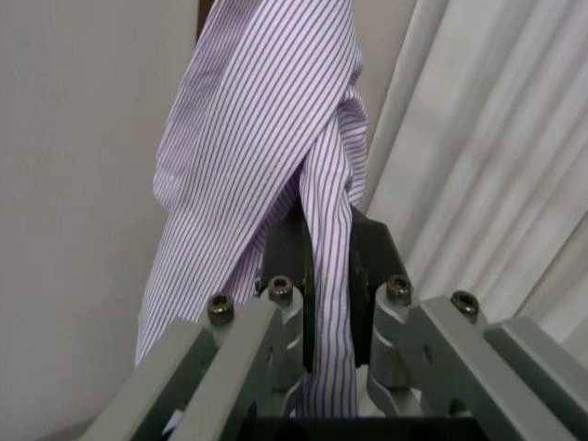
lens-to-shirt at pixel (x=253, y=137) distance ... 13 cm
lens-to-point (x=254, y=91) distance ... 13 cm
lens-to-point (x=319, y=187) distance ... 12 cm
